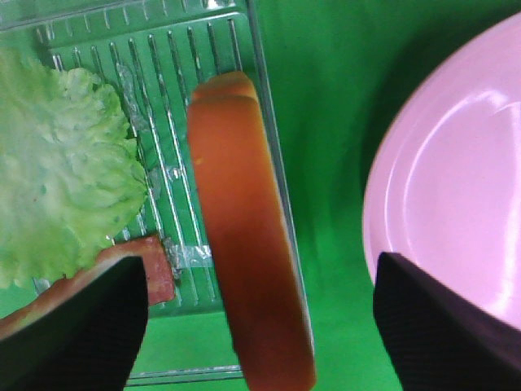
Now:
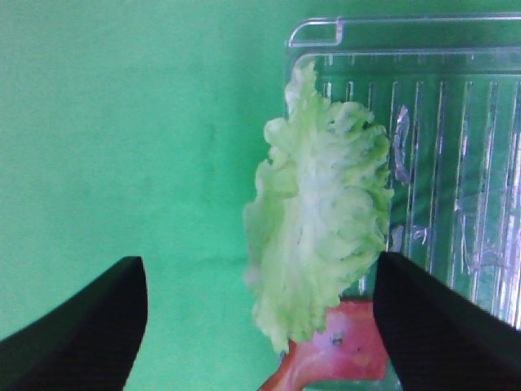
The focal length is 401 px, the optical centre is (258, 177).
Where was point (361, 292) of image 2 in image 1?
[142, 229]
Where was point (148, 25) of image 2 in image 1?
out of view
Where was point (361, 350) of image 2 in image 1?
[150, 279]
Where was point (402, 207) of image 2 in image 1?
[152, 152]
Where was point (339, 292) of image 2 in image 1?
[113, 234]
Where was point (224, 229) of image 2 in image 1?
hidden
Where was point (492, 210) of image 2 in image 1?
hidden
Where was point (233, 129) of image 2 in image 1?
out of view
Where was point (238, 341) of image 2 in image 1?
hidden
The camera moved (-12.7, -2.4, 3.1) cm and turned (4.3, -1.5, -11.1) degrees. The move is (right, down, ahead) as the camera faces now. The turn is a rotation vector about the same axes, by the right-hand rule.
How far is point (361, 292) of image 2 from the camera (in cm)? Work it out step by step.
Same point in image 1: (142, 229)
Lens distortion: small
Without the rotation = (142, 229) rotated by (-4.3, 1.5, 11.1) degrees = (141, 237)
Parallax in x = 141 - 361 = -220 px
Pixels from centre = 141 - 258 = -117 px
Depth = (focal length · move right - pixels from centre · move ahead) / parallax = (401 · (-12.7) - (-117) · 3.1) / (-220) = (-5092.7 - (-362.7)) / (-220) = -4730 / (-220) = 21.5 cm
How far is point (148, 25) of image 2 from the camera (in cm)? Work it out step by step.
Same point in image 1: out of view, so can't triangulate
Estimated depth ≈ 21.0 cm
